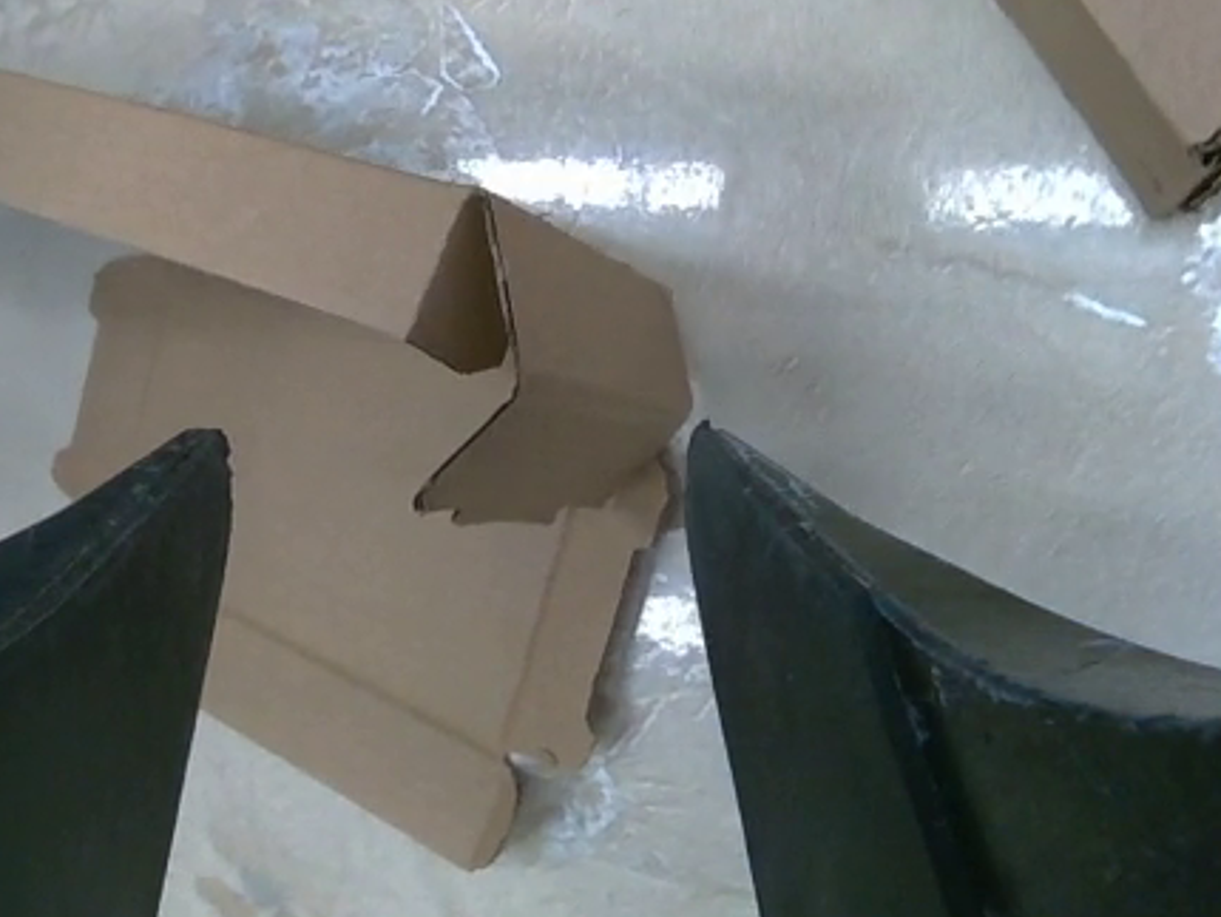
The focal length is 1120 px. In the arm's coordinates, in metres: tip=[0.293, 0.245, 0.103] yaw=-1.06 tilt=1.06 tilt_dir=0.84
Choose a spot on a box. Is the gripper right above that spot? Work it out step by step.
Box: pixel (450, 398)
Spot straight below the gripper: (573, 446)
Offset right in the picture ≈ -0.050 m
Offset up in the picture ≈ 0.009 m
Picture right, in the arm's axes = (cos(yaw), sin(yaw)) = (cos(-1.06), sin(-1.06)) = (0.489, -0.872)
Picture up, in the arm's axes = (-sin(yaw), cos(yaw)) = (0.872, 0.489)
Move = offset right × picture right + offset up × picture up = -0.050 × (0.489, -0.872) + 0.009 × (0.872, 0.489) = (-0.017, 0.048) m
Goal = tip + move = (0.293, 0.245) + (-0.017, 0.048) = (0.276, 0.293) m
Distance to move = √((-0.017)² + 0.048²) = 0.051 m
Lined up (within 0.02 m)? 0.051 ≥ 0.02, so no
